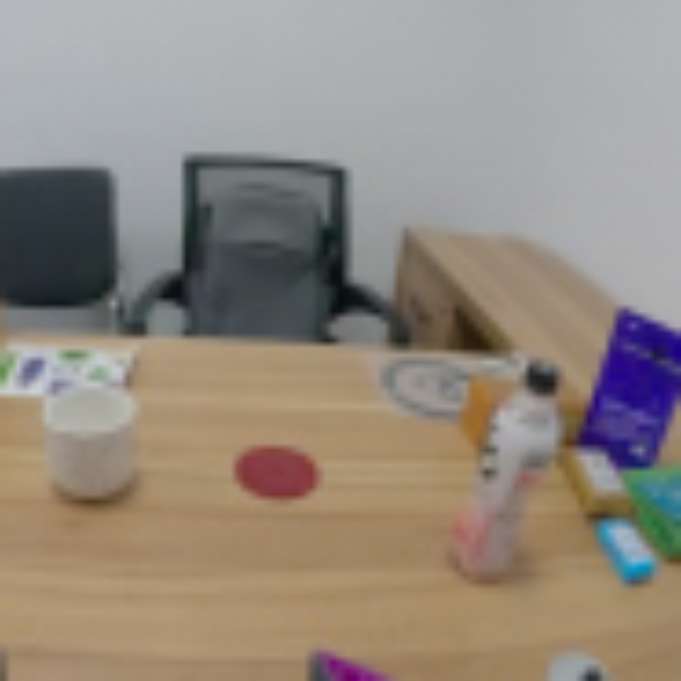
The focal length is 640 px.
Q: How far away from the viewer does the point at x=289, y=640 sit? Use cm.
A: Close to 47.6 cm.
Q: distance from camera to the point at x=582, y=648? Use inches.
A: The point at x=582, y=648 sits about 20.2 in away.
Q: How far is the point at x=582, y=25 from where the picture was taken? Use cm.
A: Its depth is about 154.1 cm.
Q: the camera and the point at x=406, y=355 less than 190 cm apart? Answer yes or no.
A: yes
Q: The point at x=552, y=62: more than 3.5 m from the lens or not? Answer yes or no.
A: no
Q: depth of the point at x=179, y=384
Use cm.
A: I'd estimate 81.9 cm.
